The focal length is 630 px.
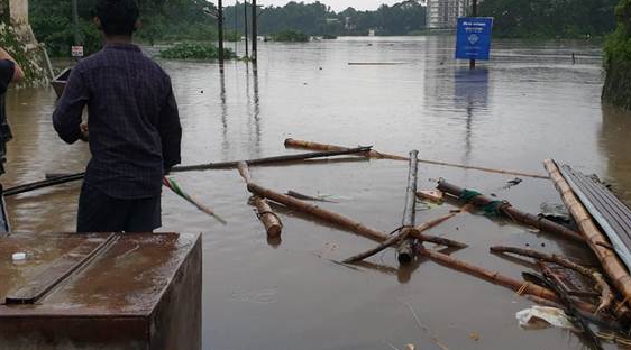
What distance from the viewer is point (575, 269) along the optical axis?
15.9 feet

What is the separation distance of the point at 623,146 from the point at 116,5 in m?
9.88

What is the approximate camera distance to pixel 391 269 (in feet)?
16.9

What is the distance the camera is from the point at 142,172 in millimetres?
3219

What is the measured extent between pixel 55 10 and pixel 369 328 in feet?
116

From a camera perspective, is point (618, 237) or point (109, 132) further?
point (618, 237)

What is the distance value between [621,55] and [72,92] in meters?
16.3

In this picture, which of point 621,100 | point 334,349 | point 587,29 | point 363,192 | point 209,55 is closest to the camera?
point 334,349

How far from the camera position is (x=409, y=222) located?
579cm

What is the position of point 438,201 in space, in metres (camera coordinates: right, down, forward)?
(1.39, 0.30, 7.13)

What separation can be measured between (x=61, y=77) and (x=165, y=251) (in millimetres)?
7797

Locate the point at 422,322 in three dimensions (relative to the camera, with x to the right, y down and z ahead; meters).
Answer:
(0.72, 0.99, 4.25)

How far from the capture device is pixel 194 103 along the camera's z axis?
1620cm

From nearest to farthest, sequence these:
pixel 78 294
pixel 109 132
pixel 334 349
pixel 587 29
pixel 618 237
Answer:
pixel 78 294 → pixel 109 132 → pixel 334 349 → pixel 618 237 → pixel 587 29

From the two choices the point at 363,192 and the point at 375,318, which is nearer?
the point at 375,318

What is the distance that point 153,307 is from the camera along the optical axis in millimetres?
1891

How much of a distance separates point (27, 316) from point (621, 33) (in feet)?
61.1

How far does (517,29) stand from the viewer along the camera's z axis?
78.6 m

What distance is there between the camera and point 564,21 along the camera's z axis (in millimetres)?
76300

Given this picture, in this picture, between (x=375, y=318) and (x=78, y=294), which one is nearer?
(x=78, y=294)

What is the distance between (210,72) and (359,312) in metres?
24.6

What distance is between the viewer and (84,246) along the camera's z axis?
8.12ft

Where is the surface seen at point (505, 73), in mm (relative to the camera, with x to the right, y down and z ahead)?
(7965, -4251, 26233)
